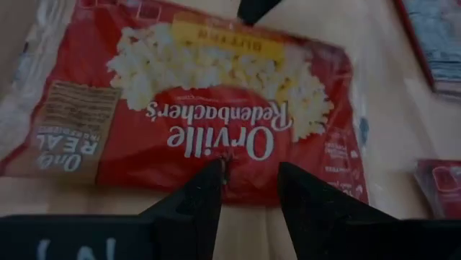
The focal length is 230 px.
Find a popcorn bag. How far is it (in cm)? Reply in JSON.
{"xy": [175, 89], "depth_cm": 11.4}
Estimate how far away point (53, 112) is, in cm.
9.4
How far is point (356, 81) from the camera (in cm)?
17.0
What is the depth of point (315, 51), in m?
0.148
